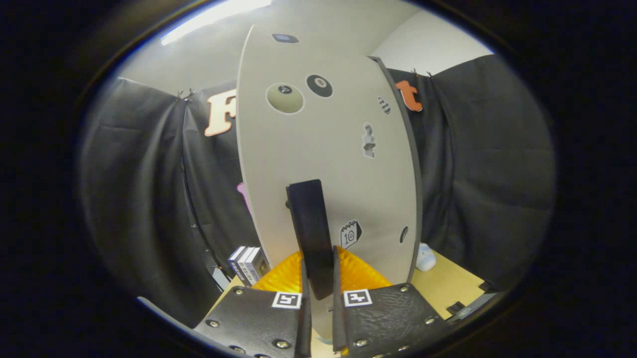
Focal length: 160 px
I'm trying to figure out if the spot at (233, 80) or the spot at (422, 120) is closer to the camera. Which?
spot at (233, 80)
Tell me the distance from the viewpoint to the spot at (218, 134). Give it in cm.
69.5
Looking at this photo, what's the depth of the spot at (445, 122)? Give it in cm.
77.0
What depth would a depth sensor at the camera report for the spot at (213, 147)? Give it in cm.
70.1
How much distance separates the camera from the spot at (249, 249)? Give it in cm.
61.3
